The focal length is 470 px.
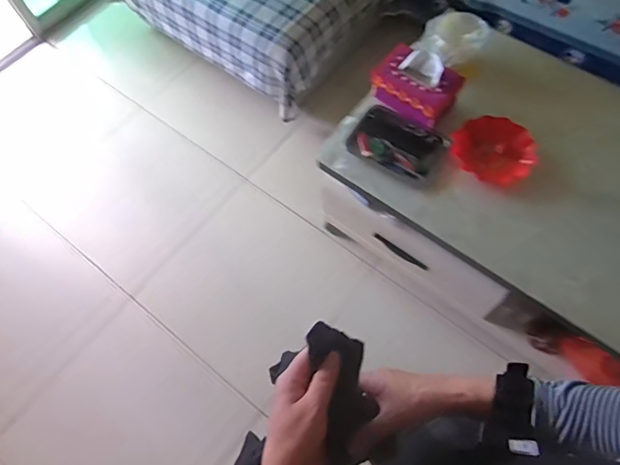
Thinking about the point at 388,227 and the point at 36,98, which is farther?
the point at 36,98

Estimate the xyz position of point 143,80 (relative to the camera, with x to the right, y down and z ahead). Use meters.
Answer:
(-0.883, -0.804, 2.466)

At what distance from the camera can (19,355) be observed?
5.525ft

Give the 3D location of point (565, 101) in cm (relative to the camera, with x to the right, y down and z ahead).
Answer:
(78.8, -40.5, 143.3)

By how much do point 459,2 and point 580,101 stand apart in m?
0.886

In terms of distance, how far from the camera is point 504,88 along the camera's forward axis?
57.97 inches

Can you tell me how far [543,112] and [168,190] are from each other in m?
1.693

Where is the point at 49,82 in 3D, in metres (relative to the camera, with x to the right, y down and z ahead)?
(-1.282, -0.741, 2.289)

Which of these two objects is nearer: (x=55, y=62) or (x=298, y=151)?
(x=298, y=151)

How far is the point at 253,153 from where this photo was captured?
8.678ft

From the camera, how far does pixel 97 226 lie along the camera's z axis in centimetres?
217.7

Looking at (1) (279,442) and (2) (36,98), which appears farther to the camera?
(2) (36,98)

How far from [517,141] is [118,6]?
6.336ft

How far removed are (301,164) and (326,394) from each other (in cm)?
167.5

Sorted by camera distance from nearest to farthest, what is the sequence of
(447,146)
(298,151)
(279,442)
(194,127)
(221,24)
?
(279,442) → (447,146) → (221,24) → (298,151) → (194,127)

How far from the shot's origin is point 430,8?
2.136m

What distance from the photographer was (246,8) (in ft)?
5.411

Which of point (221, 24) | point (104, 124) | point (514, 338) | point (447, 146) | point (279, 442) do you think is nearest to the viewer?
point (279, 442)

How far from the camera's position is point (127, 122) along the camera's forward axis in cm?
222.2

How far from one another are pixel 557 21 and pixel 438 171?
3.458 ft

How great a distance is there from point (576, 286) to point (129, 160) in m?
1.959

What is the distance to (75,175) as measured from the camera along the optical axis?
83.06 inches

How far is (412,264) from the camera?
145.0cm
